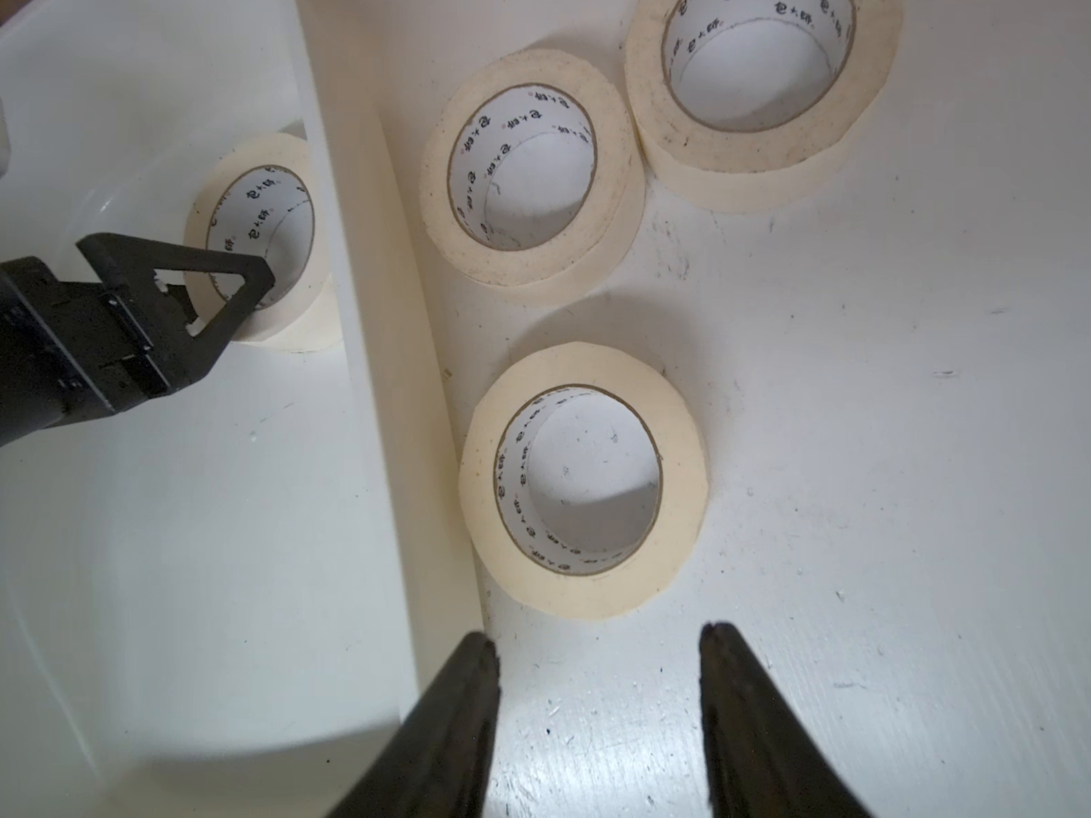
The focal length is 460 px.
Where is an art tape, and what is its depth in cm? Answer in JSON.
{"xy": [577, 566], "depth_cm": 21.8}
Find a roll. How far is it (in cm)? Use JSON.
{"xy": [532, 178], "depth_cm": 26.8}
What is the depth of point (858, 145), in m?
0.225
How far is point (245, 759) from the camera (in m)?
0.283
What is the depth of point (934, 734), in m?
0.198
